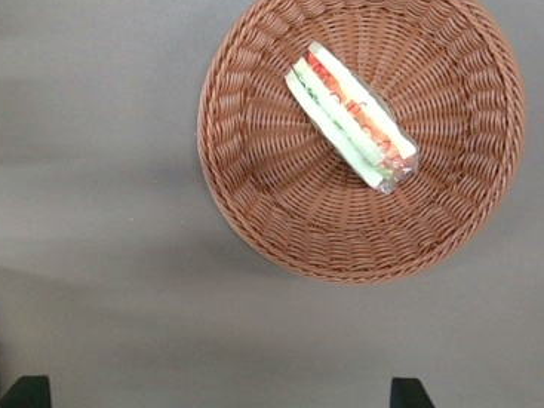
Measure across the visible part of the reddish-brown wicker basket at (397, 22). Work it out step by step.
Real span: about 29.1 cm
Edge pixels: (199, 120), (523, 120)
Apparent span = 523 - 199 = 324 px
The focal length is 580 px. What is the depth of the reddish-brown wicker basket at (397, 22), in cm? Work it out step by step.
Distance = focal length * real span / apparent span = 580 * 29.1 / 324 = 52.1 cm
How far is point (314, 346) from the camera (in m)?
0.633
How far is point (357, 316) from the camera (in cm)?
62.2
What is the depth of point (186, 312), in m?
0.626
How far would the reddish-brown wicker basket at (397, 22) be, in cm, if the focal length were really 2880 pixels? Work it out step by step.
Distance = focal length * real span / apparent span = 2880 * 29.1 / 324 = 258.7 cm
